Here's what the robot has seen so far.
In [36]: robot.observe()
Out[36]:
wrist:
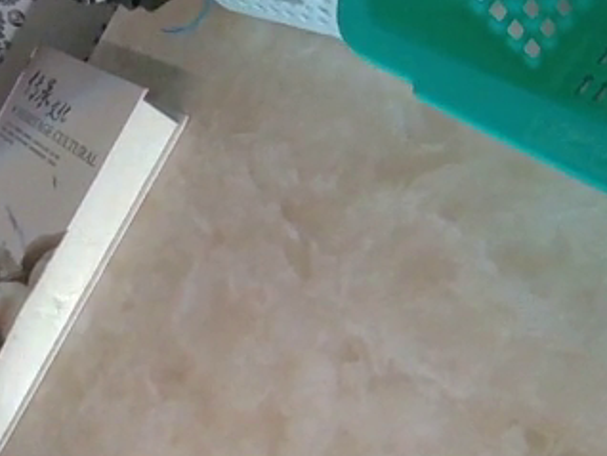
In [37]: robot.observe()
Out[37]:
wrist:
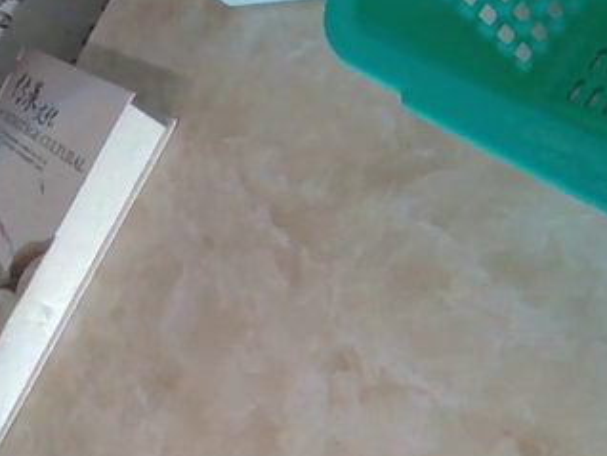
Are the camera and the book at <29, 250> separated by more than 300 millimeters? yes
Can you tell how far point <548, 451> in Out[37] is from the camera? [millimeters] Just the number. 287
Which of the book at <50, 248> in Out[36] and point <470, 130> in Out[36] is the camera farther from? book at <50, 248> in Out[36]
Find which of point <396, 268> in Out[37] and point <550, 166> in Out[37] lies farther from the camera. point <396, 268> in Out[37]
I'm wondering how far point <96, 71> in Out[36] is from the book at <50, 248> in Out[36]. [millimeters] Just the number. 130
